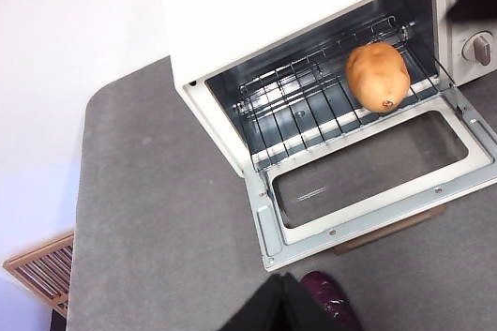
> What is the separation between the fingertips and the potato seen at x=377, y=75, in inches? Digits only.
16.2
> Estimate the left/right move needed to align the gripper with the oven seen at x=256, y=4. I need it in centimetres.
left: 2.8
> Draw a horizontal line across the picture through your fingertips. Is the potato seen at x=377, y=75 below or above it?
above
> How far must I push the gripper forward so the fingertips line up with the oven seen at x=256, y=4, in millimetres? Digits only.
408
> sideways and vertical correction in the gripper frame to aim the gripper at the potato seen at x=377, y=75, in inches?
right: 4.2 / up: 1.4
